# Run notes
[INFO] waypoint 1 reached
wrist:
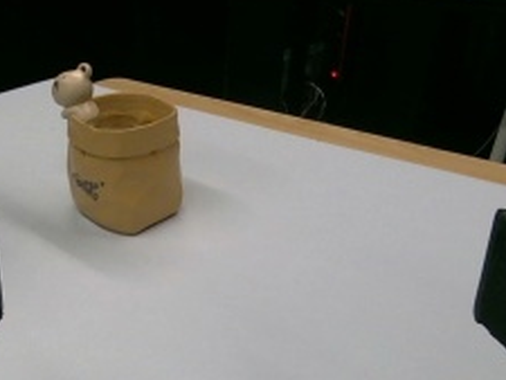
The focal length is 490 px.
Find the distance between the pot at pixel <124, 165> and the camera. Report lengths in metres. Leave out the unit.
0.30

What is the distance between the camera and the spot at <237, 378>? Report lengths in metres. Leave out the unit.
0.22

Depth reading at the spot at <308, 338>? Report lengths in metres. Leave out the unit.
0.25

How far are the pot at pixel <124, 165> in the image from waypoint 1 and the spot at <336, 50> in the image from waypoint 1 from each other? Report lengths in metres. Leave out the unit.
1.88

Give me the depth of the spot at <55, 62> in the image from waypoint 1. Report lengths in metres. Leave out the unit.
1.41

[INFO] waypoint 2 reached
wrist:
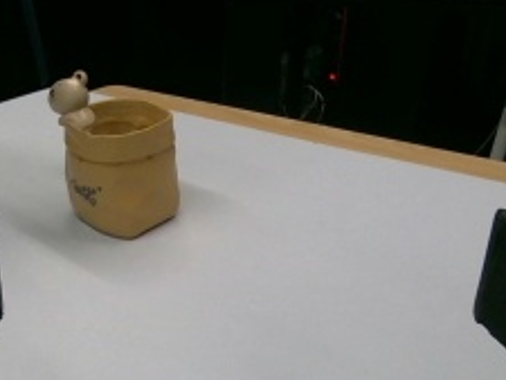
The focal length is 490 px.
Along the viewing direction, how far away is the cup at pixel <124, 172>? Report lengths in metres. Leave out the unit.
0.31

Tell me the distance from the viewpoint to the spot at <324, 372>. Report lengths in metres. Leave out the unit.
0.23

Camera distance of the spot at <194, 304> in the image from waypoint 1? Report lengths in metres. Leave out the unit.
0.27

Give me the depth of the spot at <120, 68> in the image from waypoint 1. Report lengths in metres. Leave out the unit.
1.59

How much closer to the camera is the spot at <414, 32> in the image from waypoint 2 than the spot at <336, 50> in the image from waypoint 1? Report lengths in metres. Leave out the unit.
0.41

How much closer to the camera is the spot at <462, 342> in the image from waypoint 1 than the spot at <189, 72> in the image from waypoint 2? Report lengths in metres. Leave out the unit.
1.38

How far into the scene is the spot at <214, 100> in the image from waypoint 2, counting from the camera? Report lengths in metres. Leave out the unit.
1.60

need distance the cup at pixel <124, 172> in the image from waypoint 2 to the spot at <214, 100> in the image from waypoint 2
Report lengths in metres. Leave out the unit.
1.32

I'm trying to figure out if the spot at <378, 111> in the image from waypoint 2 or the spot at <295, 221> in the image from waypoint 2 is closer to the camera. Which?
spot at <295, 221> in the image from waypoint 2

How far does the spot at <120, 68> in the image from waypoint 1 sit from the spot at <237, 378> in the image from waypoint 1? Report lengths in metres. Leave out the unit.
1.52

